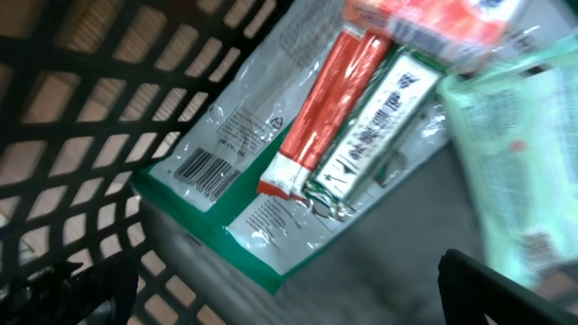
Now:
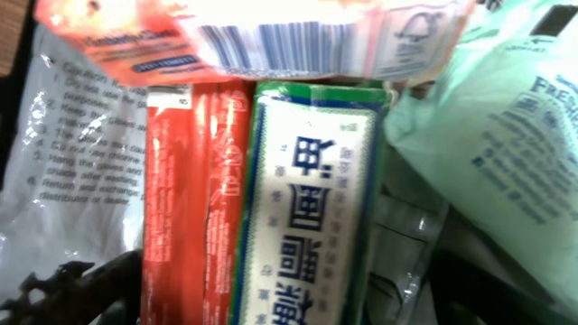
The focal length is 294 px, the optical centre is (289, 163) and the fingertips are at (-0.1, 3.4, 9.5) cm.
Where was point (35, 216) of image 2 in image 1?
[274, 52]
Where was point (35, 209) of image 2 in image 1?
[275, 50]
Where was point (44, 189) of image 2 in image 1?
[283, 42]
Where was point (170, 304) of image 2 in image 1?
[311, 119]
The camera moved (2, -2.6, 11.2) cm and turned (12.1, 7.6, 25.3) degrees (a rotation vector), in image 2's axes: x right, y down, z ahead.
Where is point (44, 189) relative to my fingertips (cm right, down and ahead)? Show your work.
Same point in image 1: (283, 42)
Lens distortion: small
With the camera's turn undone = (283, 42) rotated by (-12.1, -7.6, -25.3) degrees = (210, 128)
Parallax in x = 210 - 44 = 166 px
Pixels from centre = 210 - 289 = -79 px
Depth = (focal length * move right - pixels from centre * move ahead) / parallax = (294 * 2 - (-79) * 11.2) / 166 = (588 - (-884.8)) / 166 = 1472.8 / 166 = 8.9 cm
Right of the camera = (x - centre x) * depth / focal length = (44 - 289) * 8.9 / 294 = -7.4 cm
Down from the camera = (y - centre y) * depth / focal length = (189 - 163) * 8.9 / 294 = 0.8 cm
From the fingertips = (right, down, depth) - fingertips = (-7.4, 0.8, 8.9) - (-0.1, 3.4, 9.5) = (-7.3, -2.6, -0.6) cm
Between the fingers? no
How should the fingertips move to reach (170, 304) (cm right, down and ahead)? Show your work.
Same point in image 1: (311, 119)
Lens distortion: small
With the camera's turn undone = (311, 119) rotated by (-12.1, -7.6, -25.3) degrees = (266, 183)
Parallax in y = 183 - 304 = -121 px
Pixels from centre = 183 - 163 = 20 px
Depth = (focal length * move down - pixels from centre * move ahead) / parallax = (294 * (-2.6) - 20 * 11.2) / (-121) = (-764.4 - 224) / (-121) = -988.4 / (-121) = 8.2 cm
Right of the camera = (x - centre x) * depth / focal length = (170 - 289) * 8.2 / 294 = -3.3 cm
Down from the camera = (y - centre y) * depth / focal length = (304 - 163) * 8.2 / 294 = 3.9 cm
From the fingertips = (right, down, depth) - fingertips = (-3.3, 3.9, 8.2) - (-0.1, 3.4, 9.5) = (-3.2, 0.5, -1.3) cm
Between the fingers? maybe
